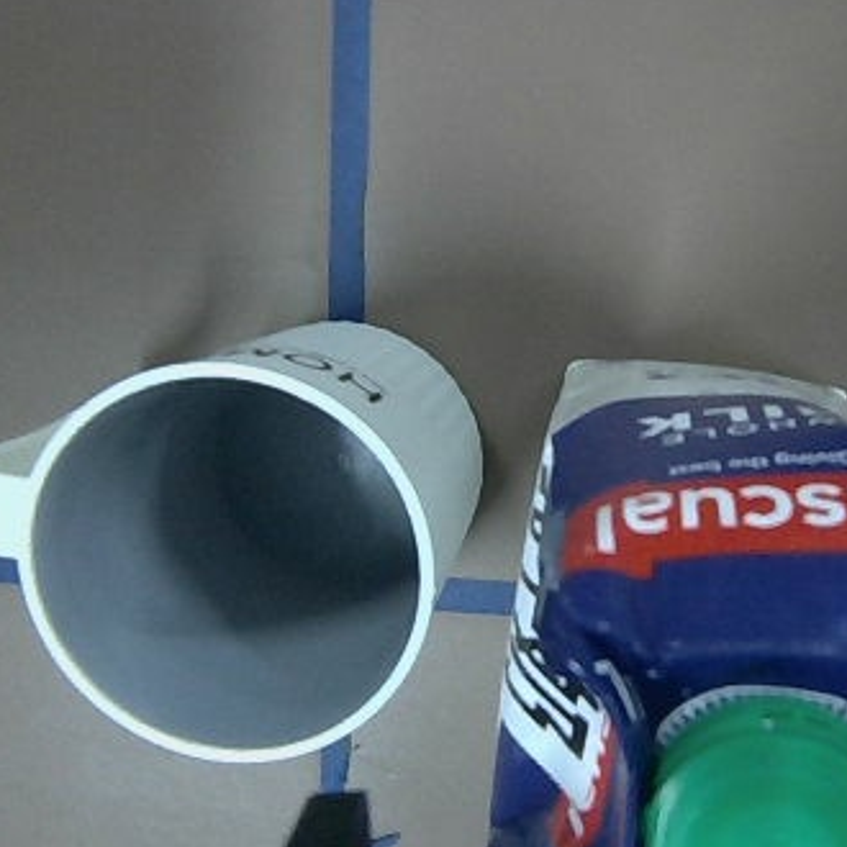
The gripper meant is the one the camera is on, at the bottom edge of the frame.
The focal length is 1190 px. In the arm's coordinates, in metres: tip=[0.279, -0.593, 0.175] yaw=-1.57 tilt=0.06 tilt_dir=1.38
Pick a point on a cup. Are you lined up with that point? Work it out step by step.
Cup: at (234, 535)
Going straight down, the gripper lands at: (678, 825)
Offset right in the image ~ -0.119 m
Offset up in the image ~ 0.006 m
Image right, in the arm's axes = (cos(yaw), sin(yaw)) = (cos(-1.57), sin(-1.57)) = (0.001, -1.000)
Image up, in the arm's axes = (-sin(yaw), cos(yaw)) = (1.000, 0.001)
Move = offset right * image right + offset up * image up = -0.119 * (0.001, -1.000) + 0.006 * (1.000, 0.001) = (0.006, 0.119) m
New position = tip + move = (0.279, -0.593) + (0.006, 0.119) = (0.285, -0.474) m
Distance to move = sqrt(0.006**2 + 0.119**2) = 0.119 m
Lined up (within 0.02 m)? 0.119 >= 0.02, so no
